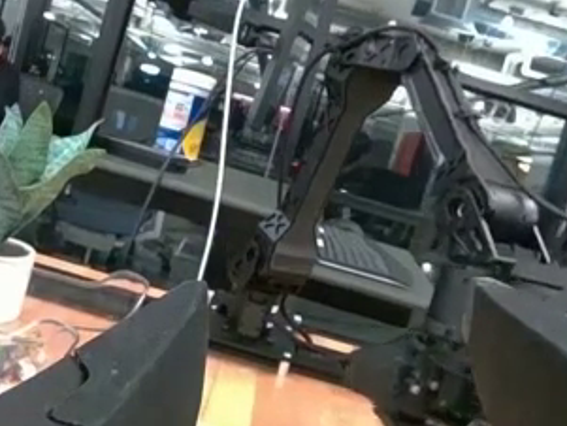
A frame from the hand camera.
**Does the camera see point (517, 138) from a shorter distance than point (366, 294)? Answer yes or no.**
no

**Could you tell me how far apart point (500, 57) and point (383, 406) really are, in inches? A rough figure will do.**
about 132 inches

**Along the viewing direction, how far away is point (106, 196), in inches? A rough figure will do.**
about 44 inches

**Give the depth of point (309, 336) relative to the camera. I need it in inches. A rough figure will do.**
about 35 inches

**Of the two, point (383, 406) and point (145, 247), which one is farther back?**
point (145, 247)

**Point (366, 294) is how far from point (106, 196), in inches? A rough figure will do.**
about 20 inches

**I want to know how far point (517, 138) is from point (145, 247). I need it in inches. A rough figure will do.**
about 117 inches

